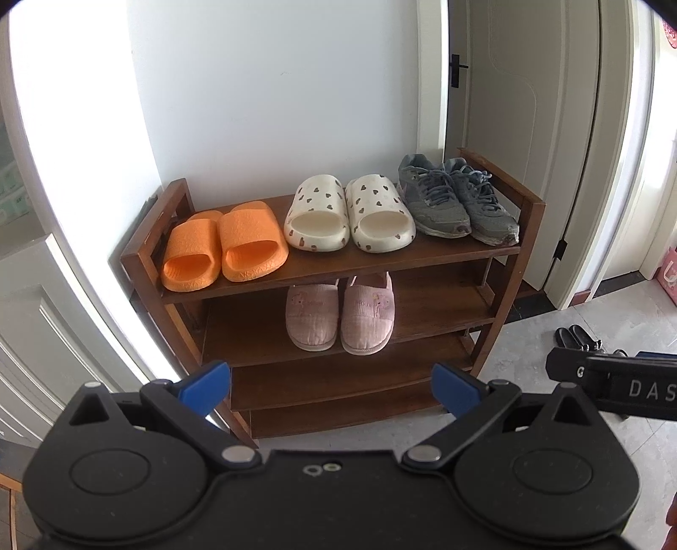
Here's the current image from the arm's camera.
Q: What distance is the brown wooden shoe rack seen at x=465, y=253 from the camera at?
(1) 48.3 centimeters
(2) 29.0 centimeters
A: (1) 48.3 centimeters
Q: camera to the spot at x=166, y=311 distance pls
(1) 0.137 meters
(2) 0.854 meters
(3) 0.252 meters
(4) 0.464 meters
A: (4) 0.464 meters
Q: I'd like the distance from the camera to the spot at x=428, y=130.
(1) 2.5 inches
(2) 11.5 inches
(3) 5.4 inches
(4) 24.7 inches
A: (4) 24.7 inches
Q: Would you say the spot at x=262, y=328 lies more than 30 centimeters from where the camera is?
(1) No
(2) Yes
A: (2) Yes
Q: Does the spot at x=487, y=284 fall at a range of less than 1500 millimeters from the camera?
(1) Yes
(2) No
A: (1) Yes
